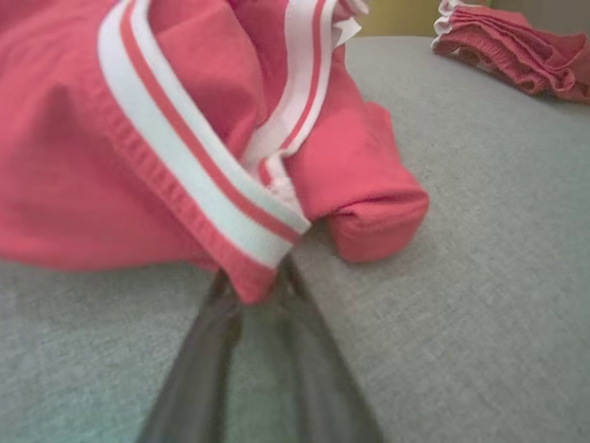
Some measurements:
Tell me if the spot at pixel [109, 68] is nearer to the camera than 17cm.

yes

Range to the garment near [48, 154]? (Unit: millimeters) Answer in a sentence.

The camera is separated from the garment near [48, 154] by 71mm.

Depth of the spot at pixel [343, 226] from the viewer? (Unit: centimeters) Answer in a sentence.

From where the picture was taken, the spot at pixel [343, 226] is about 11.2cm away.

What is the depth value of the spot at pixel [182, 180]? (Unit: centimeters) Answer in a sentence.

The spot at pixel [182, 180] is at a depth of 7.5cm.

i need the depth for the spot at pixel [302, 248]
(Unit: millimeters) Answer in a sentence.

The spot at pixel [302, 248] lies at roughly 123mm from the camera.

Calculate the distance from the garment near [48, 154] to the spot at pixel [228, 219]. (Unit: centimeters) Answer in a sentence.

Taking depth into account, the garment near [48, 154] and the spot at pixel [228, 219] are 5.1cm apart.

